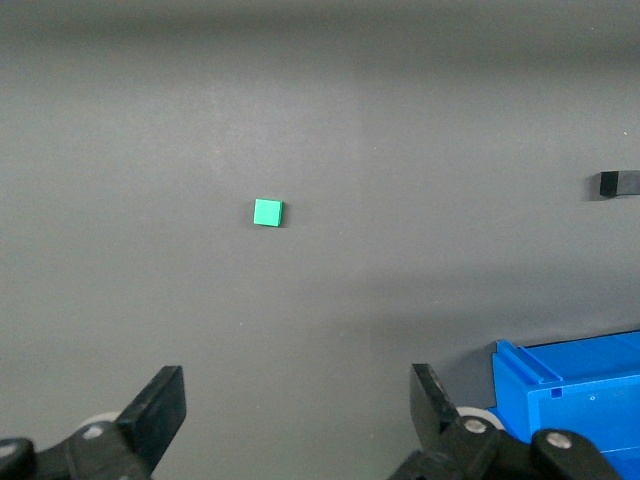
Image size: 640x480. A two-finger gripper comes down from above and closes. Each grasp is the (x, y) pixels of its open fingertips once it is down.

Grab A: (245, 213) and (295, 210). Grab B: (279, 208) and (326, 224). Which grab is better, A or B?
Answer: A

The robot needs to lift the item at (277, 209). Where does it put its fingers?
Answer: [[250, 208], [288, 214]]

